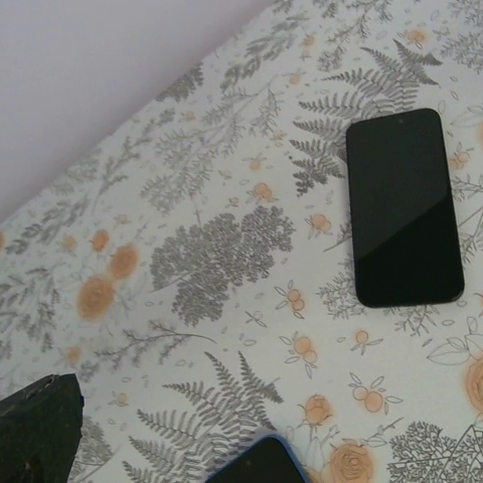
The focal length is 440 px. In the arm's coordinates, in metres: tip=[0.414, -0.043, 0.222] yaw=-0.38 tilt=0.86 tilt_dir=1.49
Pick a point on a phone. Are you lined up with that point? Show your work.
Phone: pixel (409, 271)
Going straight down, the gripper lands at: (393, 405)
Error right in the picture ≈ 0.020 m
Error up in the picture ≈ 0.085 m
Picture right, in the arm's axes = (cos(yaw), sin(yaw)) = (cos(-0.38), sin(-0.38)) = (0.929, -0.371)
Picture up, in the arm's axes = (-sin(yaw), cos(yaw)) = (0.371, 0.929)
Move = error right × picture right + error up × picture up = 0.020 × (0.929, -0.371) + 0.085 × (0.371, 0.929) = (0.050, 0.072) m
Target = tip + move = (0.414, -0.043) + (0.050, 0.072) = (0.464, 0.029) m
Length of the move = √(0.050² + 0.072²) = 0.088 m
Lined up (within 0.02 m)? 0.088 ≥ 0.02, so no
